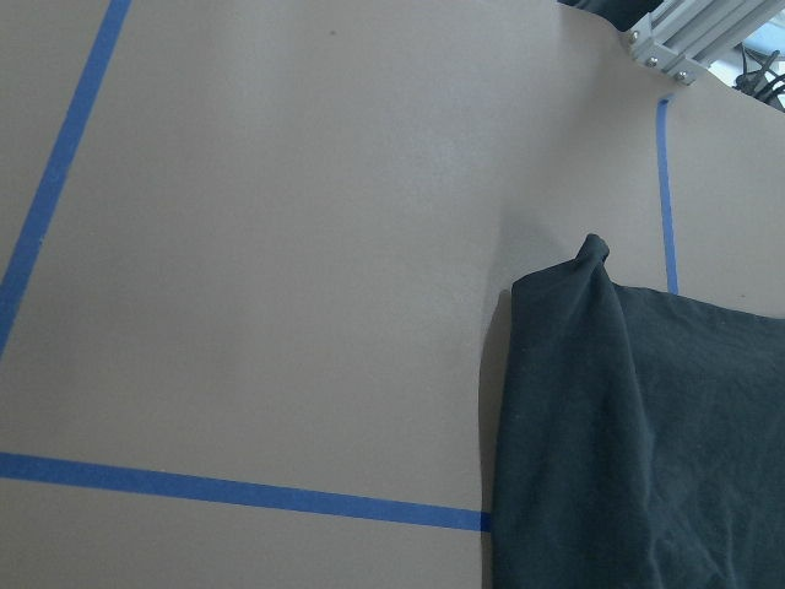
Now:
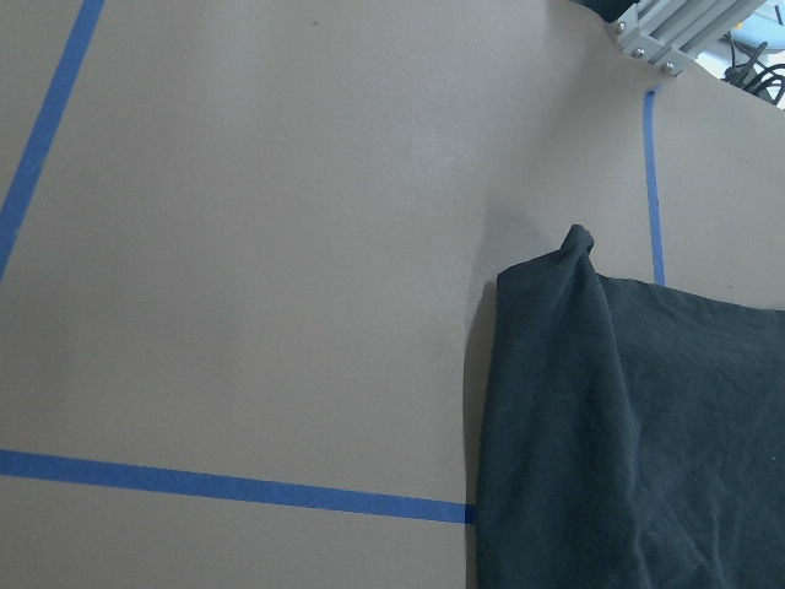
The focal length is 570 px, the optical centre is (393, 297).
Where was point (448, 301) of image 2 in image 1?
[464, 309]
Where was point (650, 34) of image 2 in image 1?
[664, 44]
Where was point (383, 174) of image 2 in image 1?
[399, 183]
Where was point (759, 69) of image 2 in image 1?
[771, 77]
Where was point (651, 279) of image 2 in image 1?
[665, 288]
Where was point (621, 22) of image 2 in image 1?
[634, 31]
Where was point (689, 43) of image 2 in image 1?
[703, 52]
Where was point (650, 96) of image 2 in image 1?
[663, 105]
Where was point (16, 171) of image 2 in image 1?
[41, 179]
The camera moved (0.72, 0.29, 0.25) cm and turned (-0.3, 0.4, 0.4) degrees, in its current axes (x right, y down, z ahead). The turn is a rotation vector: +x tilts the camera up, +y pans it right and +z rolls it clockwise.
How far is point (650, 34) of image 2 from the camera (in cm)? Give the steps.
Match in image 1: (664, 44)
Lens distortion: small
With the camera's turn undone = (664, 44) rotated by (0.3, -0.4, -0.4) degrees = (658, 39)
Shift in x = 658 - 650 = 8 px, too small to triangulate
Depth: about 46.1 cm
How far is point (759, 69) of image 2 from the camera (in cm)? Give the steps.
Match in image 1: (771, 77)
Lens distortion: small
With the camera's turn undone = (771, 77) rotated by (0.3, -0.4, -0.4) degrees = (765, 72)
Shift in x = 765 - 759 = 6 px, too small to triangulate
Depth: about 65.8 cm
